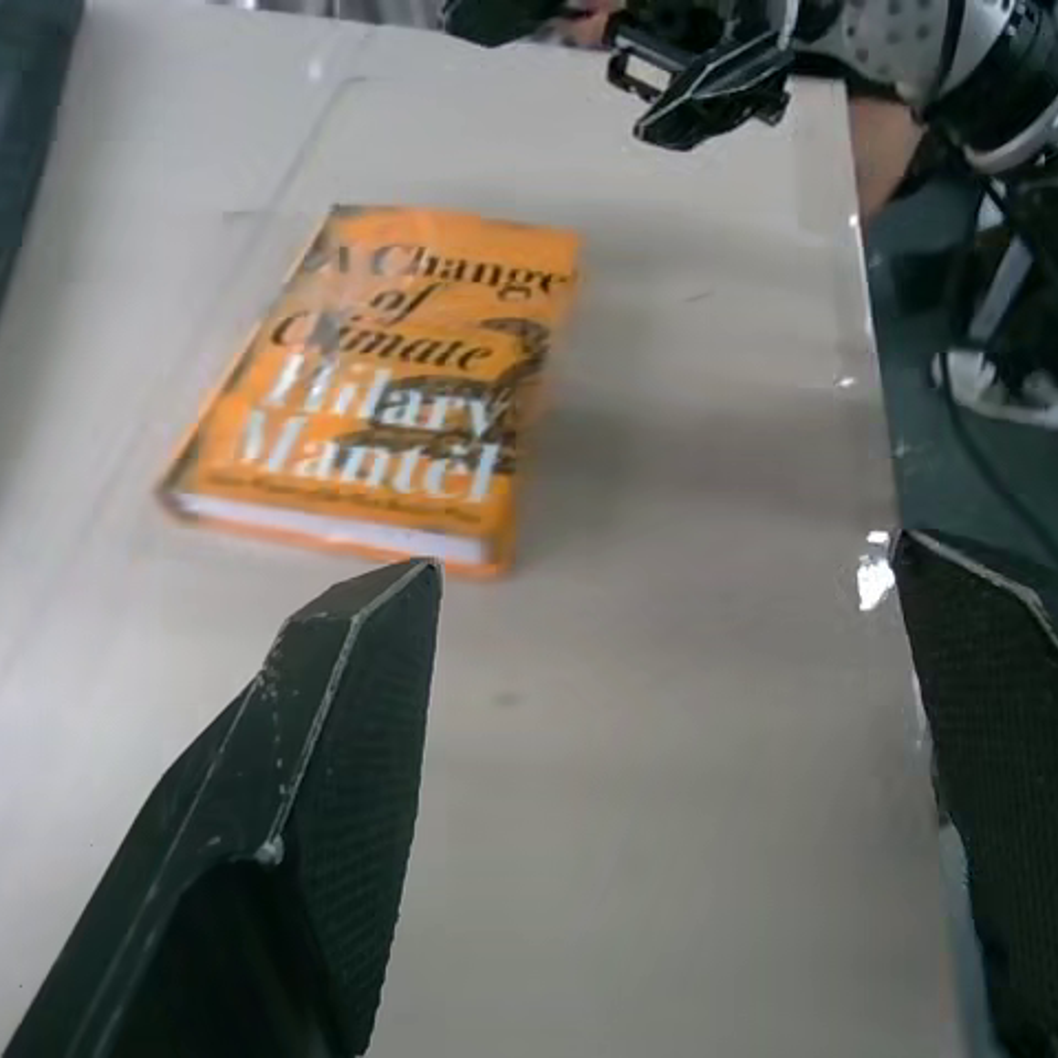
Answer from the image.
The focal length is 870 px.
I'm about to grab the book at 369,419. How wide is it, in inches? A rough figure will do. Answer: 6 in.
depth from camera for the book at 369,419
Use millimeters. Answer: 386 mm.
